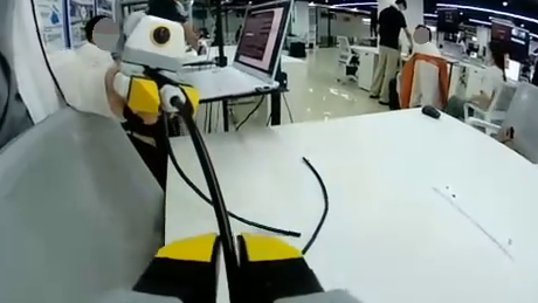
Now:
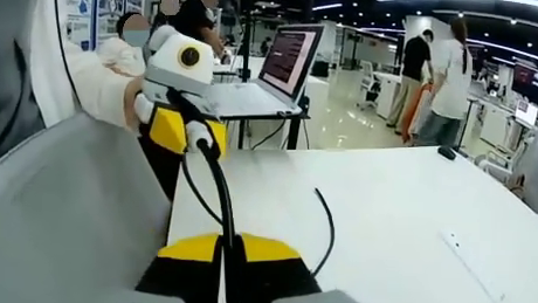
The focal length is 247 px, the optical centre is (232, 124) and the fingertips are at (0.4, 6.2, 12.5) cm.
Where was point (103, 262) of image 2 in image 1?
[100, 252]
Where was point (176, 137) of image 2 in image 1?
[151, 99]
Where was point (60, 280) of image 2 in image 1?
[59, 272]
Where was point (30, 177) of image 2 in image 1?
[23, 171]
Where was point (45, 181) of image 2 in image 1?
[38, 174]
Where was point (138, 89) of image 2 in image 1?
[116, 70]
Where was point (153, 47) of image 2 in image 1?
[126, 32]
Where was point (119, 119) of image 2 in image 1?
[103, 108]
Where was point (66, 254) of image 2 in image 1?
[63, 246]
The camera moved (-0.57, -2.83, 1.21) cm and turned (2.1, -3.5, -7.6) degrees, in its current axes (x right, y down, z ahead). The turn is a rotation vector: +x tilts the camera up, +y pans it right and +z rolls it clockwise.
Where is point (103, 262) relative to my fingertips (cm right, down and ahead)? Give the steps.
Same point in image 1: (100, 252)
Lens distortion: too large to triangulate
Depth ≈ 25.8 cm
Right of the camera ≈ -17.2 cm
Down from the camera ≈ 18.4 cm
From the fingertips = (right, down, depth) − fingertips = (-17.2, 18.4, 25.8) − (0.4, 6.2, 12.5) = (-17.6, 12.2, 13.3) cm
Between the fingers? no
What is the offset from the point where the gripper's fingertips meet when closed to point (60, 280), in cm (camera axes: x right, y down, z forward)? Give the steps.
Same point in image 1: (59, 272)
Lens distortion: too large to triangulate
Depth ≈ 17.9 cm
Right of the camera ≈ -18.8 cm
Down from the camera ≈ 17.0 cm
From the fingertips = (right, down, depth) − fingertips = (-18.8, 17.0, 17.9) − (0.4, 6.2, 12.5) = (-19.2, 10.8, 5.4) cm
Between the fingers? no
